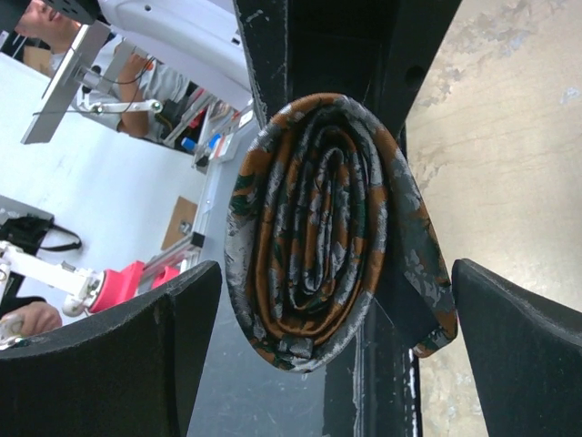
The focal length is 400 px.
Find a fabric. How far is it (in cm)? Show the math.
Position in the image: (326, 205)
Endpoints: (299, 101), (350, 339)
Span in pixels = √((350 − 299)² + (339 − 101)²) = 243 px
Actual span ≈ 8.9 cm
Distance from the camera = focal length × actual span / span in pixels = 400 × 8.9 / 243 = 14.7 cm
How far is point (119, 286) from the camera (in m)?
0.955
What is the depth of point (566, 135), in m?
0.338
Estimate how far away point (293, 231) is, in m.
0.154
